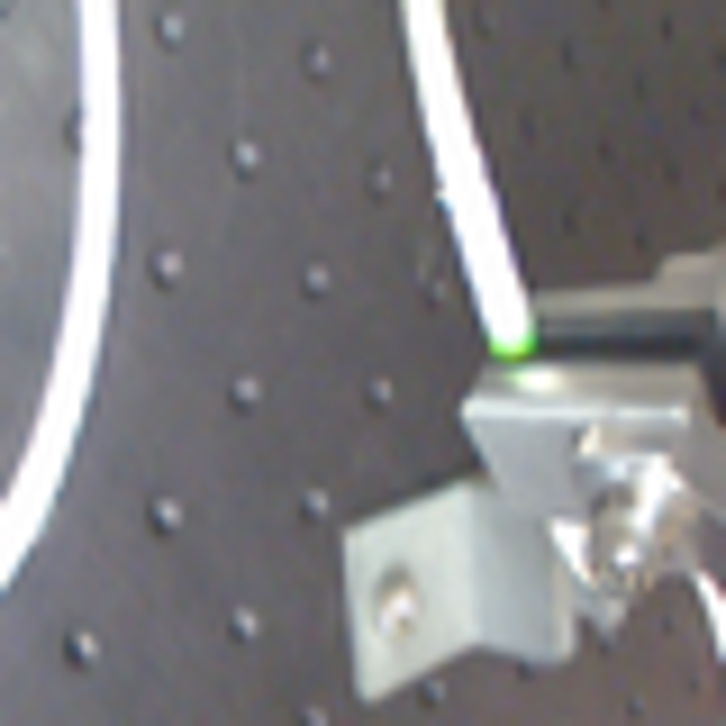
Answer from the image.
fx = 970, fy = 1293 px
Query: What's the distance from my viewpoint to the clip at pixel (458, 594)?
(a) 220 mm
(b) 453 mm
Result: a
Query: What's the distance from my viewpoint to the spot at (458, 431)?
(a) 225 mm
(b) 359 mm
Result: a
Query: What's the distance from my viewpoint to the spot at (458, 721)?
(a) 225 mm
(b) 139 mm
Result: a
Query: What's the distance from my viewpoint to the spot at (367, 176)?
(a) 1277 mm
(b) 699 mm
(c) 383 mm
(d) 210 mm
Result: d
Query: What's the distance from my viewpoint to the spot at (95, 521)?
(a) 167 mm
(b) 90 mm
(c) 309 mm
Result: a
